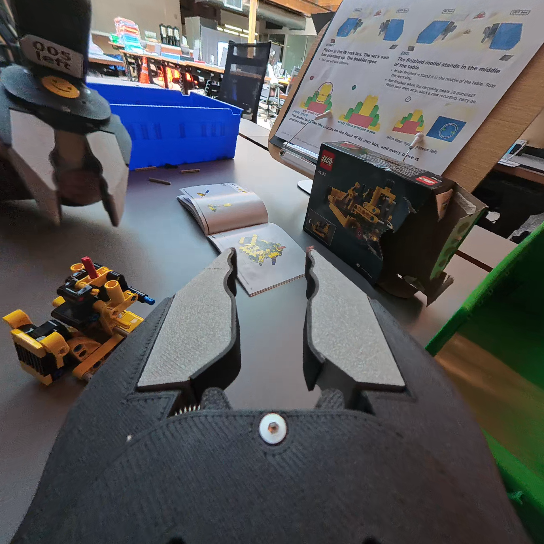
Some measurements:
I'm trying to tell which is farther from the camera, the spot at pixel (308, 169) or the spot at pixel (99, 57). Use a full sentence.
Between the spot at pixel (308, 169) and the spot at pixel (99, 57), the greater distance from the camera belongs to the spot at pixel (99, 57).
I'm trying to tell which is farther from the camera, the spot at pixel (248, 304) or the spot at pixel (234, 261). Use a full sentence.
Between the spot at pixel (248, 304) and the spot at pixel (234, 261), the greater distance from the camera belongs to the spot at pixel (248, 304).
I'm trying to tell which is farther from the camera, the spot at pixel (239, 308) or the spot at pixel (208, 82). Use a full sentence.
Between the spot at pixel (239, 308) and the spot at pixel (208, 82), the greater distance from the camera belongs to the spot at pixel (208, 82).
Along the viewing direction, how far away is the spot at pixel (139, 239)? Use a full sentence.
From the viewpoint of this photo, the spot at pixel (139, 239) is 0.280 m away.
Q: distance between the spot at pixel (248, 304) and the spot at pixel (99, 57)? Use a full sentence.
The direct distance between the spot at pixel (248, 304) and the spot at pixel (99, 57) works out to 3.163 m.
